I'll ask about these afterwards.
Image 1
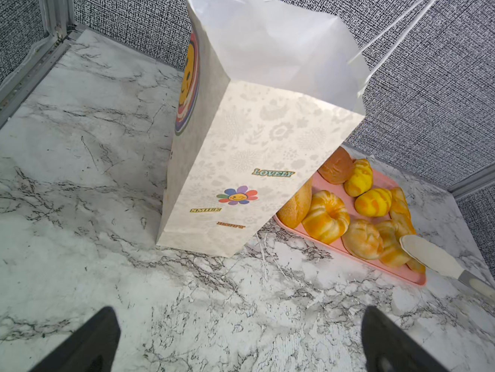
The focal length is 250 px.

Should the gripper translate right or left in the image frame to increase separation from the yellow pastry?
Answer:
Left
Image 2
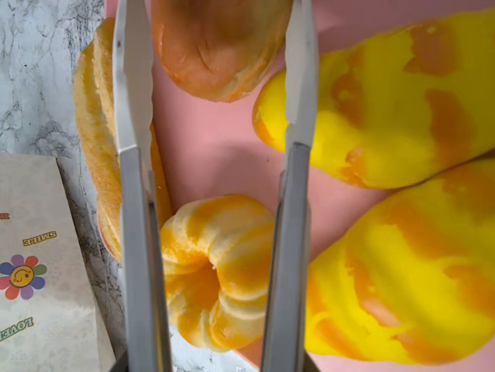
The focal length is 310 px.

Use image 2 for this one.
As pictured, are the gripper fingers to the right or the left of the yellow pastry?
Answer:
Left
